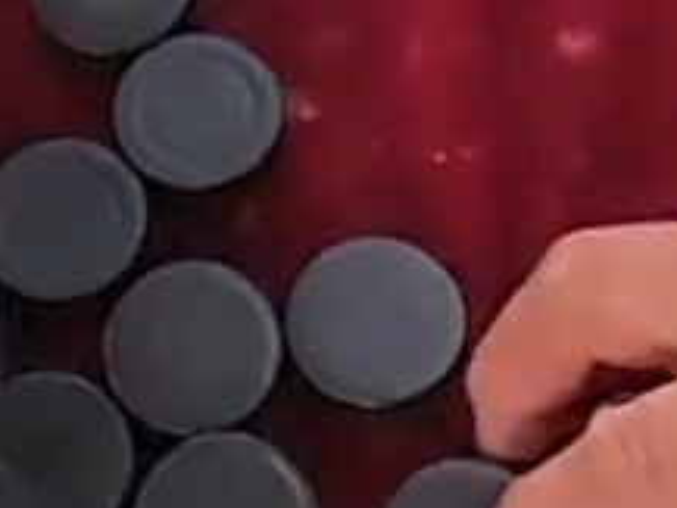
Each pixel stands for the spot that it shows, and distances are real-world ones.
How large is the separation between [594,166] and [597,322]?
0.064 meters

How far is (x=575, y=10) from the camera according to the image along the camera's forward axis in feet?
1.231

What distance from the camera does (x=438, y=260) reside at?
0.342 m

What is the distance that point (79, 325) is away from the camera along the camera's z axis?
1.099 feet

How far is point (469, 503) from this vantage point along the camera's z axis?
12.82 inches

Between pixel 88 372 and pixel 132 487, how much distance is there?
2.4cm

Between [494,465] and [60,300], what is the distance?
0.279 feet

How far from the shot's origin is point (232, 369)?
0.331 m

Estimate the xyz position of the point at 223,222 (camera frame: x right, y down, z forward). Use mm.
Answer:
(-22, -6, 346)

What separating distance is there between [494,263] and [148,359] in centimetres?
6.7

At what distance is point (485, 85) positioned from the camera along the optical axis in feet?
1.189

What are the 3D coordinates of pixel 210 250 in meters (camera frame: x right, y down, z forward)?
(-0.024, -0.001, 0.343)

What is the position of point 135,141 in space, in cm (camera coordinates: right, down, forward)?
(-3.9, -2.2, 34.7)

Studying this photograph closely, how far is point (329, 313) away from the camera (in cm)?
33.9

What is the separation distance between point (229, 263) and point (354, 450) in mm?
43

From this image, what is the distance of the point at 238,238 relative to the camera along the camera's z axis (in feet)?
1.134

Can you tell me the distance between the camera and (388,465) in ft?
1.083
